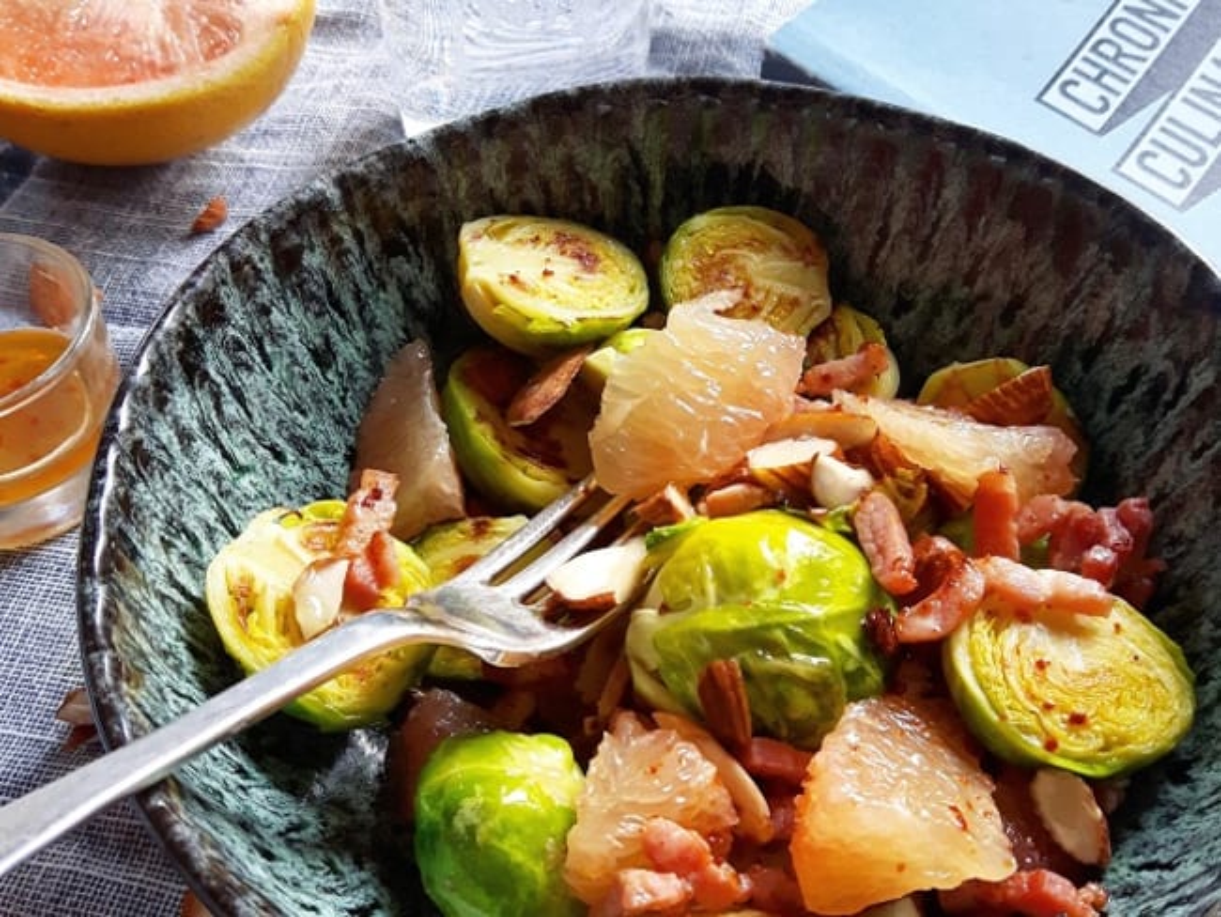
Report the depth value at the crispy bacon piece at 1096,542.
28.3 centimeters
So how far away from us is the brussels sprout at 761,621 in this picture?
26.7 centimeters
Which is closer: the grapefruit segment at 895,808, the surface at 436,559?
the grapefruit segment at 895,808
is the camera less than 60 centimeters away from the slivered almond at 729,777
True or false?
true
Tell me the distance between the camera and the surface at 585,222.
33.2 centimeters
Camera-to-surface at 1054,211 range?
30.3 centimeters
